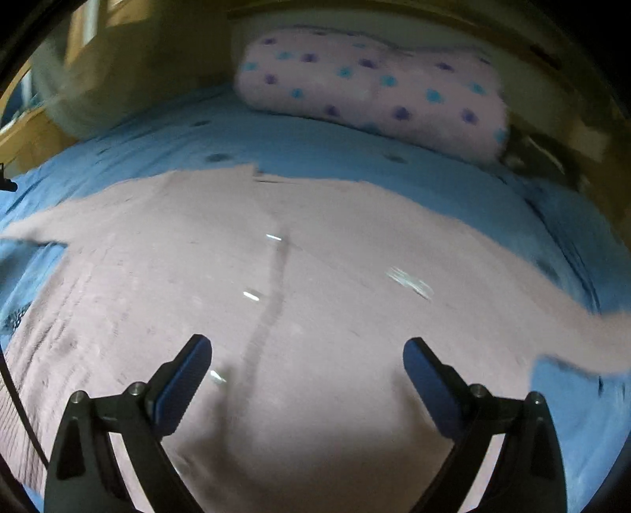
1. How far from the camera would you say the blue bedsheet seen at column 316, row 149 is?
Roughly 43.7 centimetres.
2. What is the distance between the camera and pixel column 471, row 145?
That's 46.7 centimetres.
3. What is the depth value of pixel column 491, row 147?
Around 43.8 centimetres.
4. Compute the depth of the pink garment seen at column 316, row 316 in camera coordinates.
Maybe 16.9 centimetres.
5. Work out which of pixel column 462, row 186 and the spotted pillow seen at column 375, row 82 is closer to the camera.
Pixel column 462, row 186 is the nearer one.
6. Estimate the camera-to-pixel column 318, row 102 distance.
I'd say 57.9 centimetres.
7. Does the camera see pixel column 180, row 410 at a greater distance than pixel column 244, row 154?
Nope.
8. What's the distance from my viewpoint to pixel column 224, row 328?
I'd estimate 15.6 centimetres.
